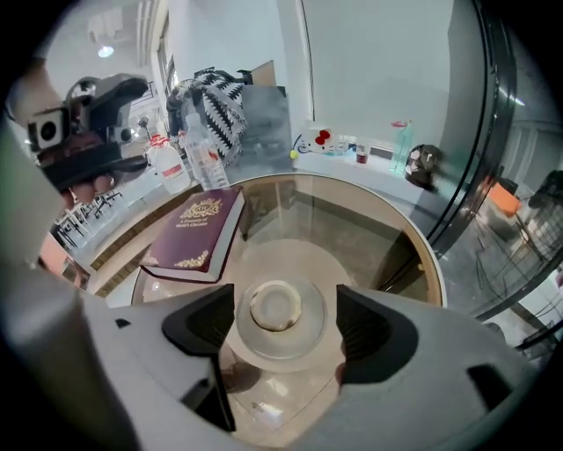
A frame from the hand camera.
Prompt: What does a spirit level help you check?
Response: Whether a surface is level

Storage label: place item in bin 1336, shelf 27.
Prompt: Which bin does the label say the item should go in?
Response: The item should go in bin 1336.

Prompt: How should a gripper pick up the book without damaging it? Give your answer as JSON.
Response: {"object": "book", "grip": "hold it closed across the spine and the page edges", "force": "gentle but firm", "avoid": "lifting it by the cover alone"}

Prompt: Say the depth of the dark red book near <198, 231>. Answer in metres.
Response: 0.201

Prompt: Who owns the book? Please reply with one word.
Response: Unknown

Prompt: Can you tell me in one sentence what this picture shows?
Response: A gripper reaches over a round glass table with a book and a small ring-shaped item on it, in a bright, cluttered room.

